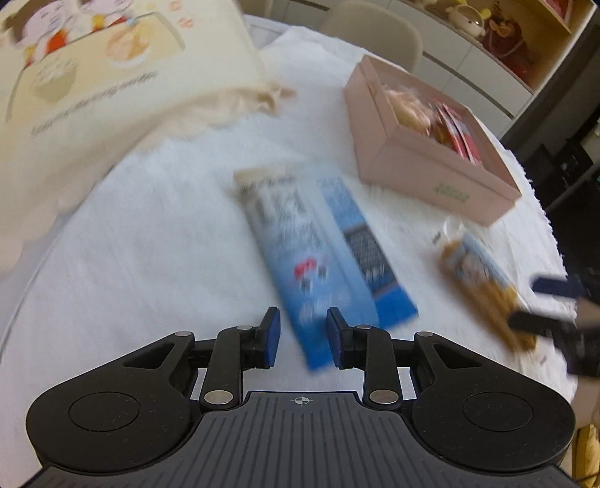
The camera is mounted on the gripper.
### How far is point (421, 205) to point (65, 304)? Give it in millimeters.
328 mm

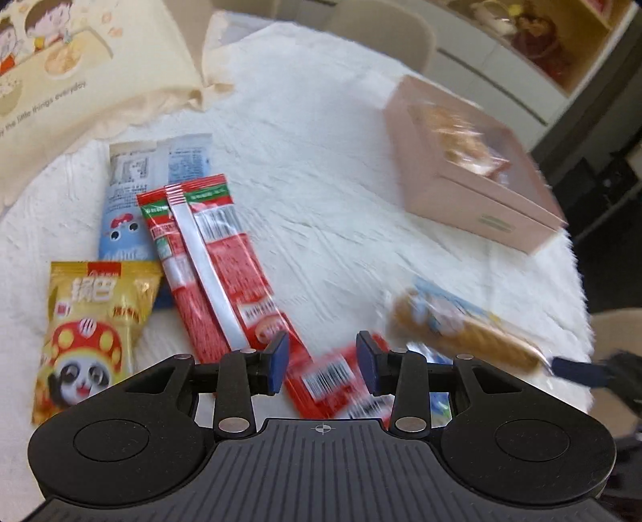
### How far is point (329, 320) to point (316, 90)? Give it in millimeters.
302 mm

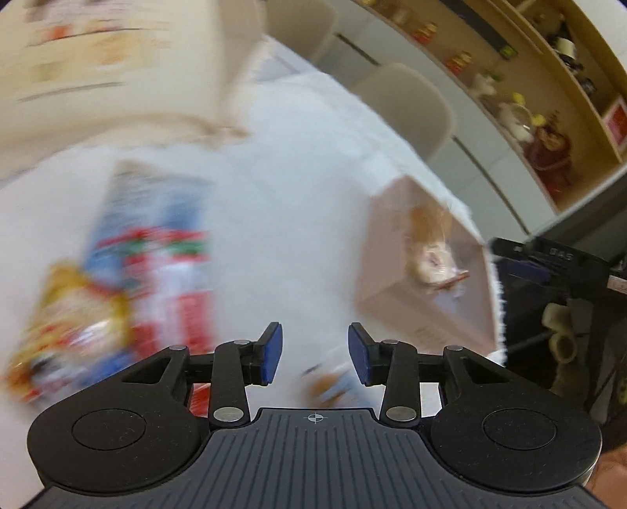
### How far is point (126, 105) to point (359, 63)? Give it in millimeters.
1180 mm

